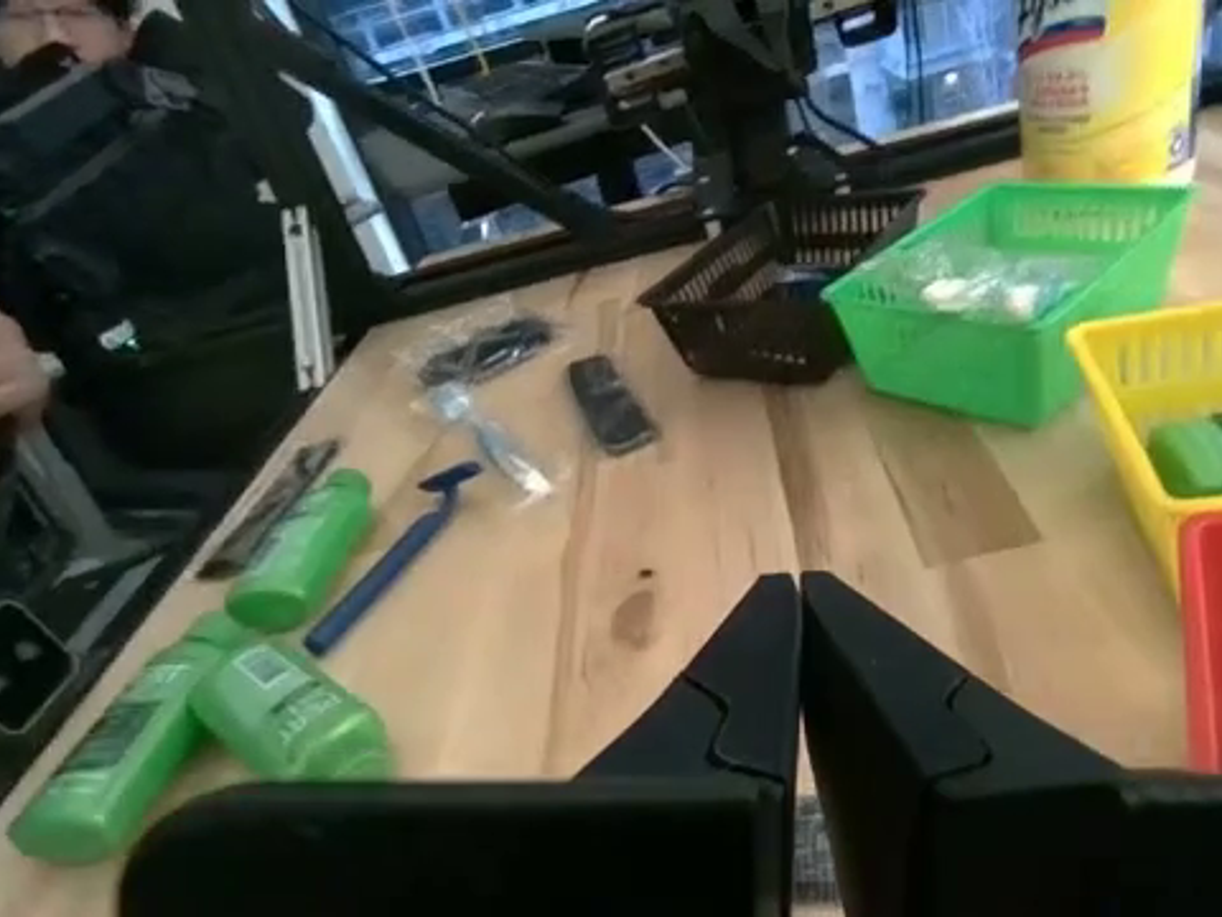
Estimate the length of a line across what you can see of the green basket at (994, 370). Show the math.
Real size ~ 17.2 cm
Edges: (876, 391), (1192, 191)
Size in the image = sqrt((1192 - 876)**2 + (391 - 191)**2) = 374 px
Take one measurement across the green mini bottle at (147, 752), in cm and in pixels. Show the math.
Real size ~ 3.5 cm
Edges: (102, 714), (175, 775)
Size in the image = sqrt((175 - 102)**2 + (775 - 714)**2) = 95 px
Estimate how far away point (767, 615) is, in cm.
9.0
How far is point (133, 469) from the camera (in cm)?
132.1
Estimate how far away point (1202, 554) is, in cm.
20.4
